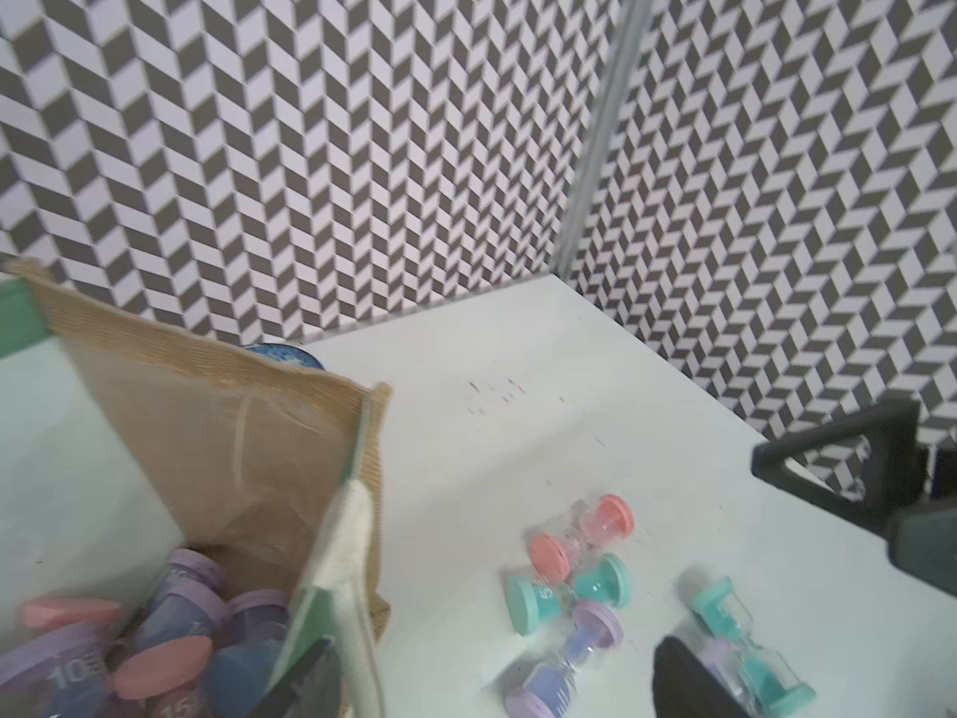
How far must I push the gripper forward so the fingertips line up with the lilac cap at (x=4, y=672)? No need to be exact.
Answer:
6 cm
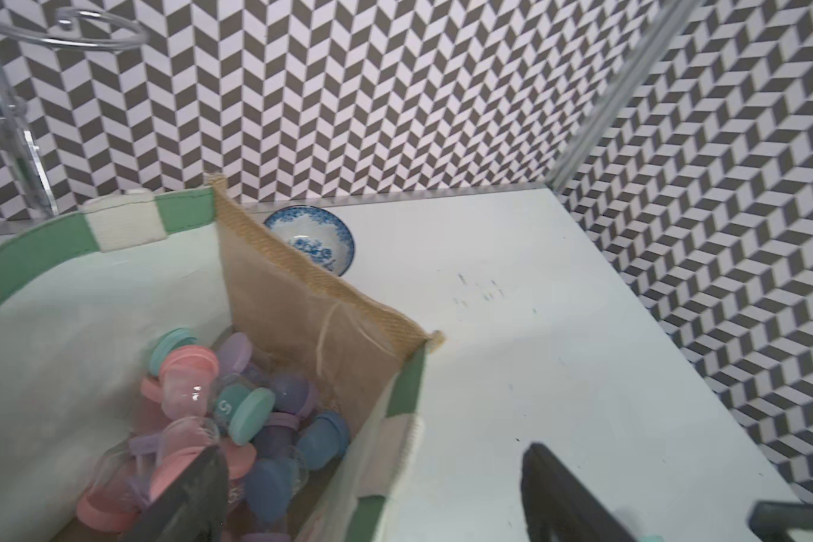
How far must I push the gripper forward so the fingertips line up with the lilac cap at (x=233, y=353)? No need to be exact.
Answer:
20 cm
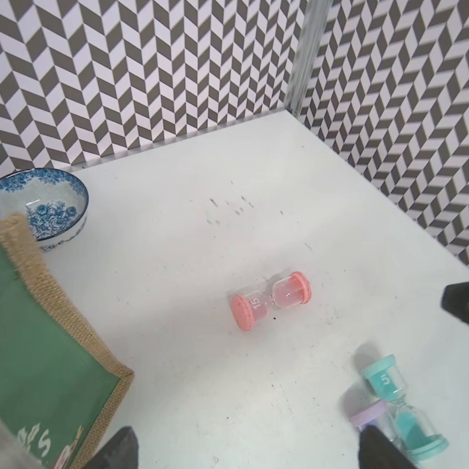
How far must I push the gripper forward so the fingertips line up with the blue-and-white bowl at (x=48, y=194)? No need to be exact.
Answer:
36 cm
